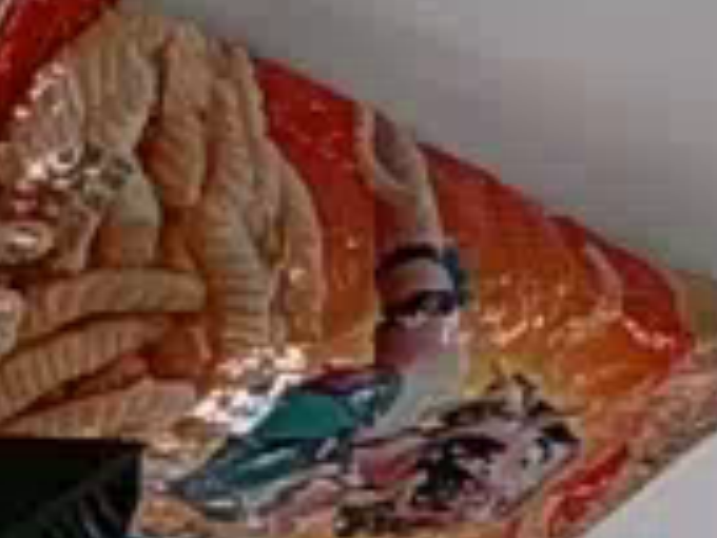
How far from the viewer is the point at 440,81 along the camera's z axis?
9.45 inches

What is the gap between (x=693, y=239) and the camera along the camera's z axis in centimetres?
29.7

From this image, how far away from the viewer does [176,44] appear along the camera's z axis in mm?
222

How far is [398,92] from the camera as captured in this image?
0.241 meters

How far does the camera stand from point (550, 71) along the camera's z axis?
0.242 meters

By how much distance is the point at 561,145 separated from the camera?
26.0 cm

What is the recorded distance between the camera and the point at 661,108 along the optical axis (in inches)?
10.04
